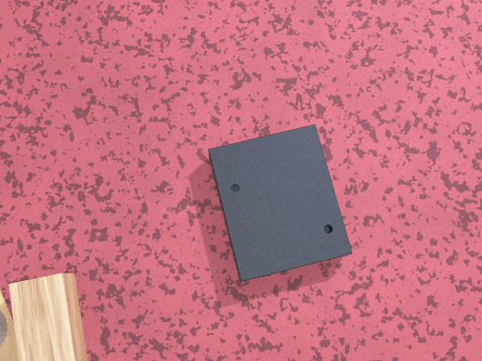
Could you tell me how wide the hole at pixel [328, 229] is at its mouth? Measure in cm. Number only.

0.5

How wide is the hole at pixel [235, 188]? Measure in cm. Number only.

0.5

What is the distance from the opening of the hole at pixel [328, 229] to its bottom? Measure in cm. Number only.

0.7

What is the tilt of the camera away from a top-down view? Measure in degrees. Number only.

13

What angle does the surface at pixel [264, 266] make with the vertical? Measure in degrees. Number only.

90

